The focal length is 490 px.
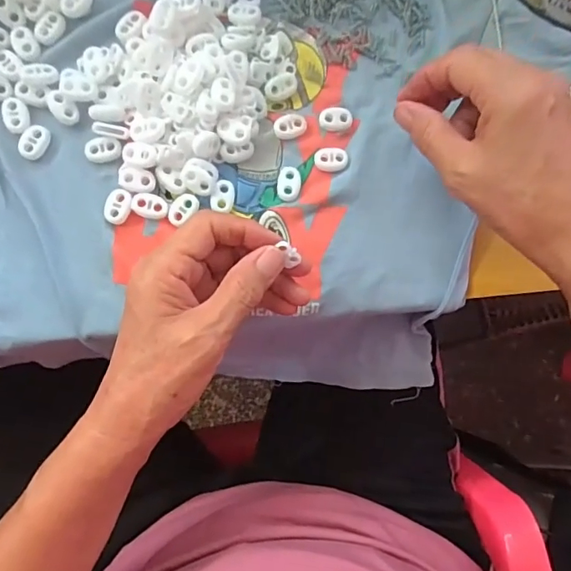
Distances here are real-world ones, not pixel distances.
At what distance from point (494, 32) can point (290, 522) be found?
38.0 centimetres

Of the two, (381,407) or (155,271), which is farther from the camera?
(381,407)

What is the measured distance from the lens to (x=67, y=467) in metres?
0.249

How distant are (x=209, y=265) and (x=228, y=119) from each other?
100 millimetres

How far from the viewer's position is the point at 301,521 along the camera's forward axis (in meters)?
0.355

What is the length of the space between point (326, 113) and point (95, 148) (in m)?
0.152

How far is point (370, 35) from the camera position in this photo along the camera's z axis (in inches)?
13.41

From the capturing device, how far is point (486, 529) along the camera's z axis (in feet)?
1.326

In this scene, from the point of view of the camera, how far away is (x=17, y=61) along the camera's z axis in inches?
12.18

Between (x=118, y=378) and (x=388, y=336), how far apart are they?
0.679ft

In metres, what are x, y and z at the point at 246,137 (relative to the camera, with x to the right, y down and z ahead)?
(-0.025, -0.095, 0.314)

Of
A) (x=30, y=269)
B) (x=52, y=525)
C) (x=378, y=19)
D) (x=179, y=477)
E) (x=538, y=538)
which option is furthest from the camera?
(x=179, y=477)

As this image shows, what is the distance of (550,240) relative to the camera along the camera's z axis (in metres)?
0.246

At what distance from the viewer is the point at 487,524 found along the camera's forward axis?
1.318 feet

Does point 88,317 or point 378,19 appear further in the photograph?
point 378,19

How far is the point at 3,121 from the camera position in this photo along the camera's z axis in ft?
1.003

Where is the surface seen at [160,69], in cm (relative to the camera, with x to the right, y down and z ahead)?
(-7.9, -13.6, 31.0)

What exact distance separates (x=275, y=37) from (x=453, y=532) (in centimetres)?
42.6

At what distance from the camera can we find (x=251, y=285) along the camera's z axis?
0.261 meters

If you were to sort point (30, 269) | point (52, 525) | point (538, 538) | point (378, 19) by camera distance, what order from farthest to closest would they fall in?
1. point (538, 538)
2. point (378, 19)
3. point (30, 269)
4. point (52, 525)

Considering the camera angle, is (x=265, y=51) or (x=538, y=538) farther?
(x=538, y=538)

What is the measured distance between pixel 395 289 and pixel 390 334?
0.056 metres

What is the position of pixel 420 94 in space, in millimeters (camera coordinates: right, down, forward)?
(79, -112, 288)
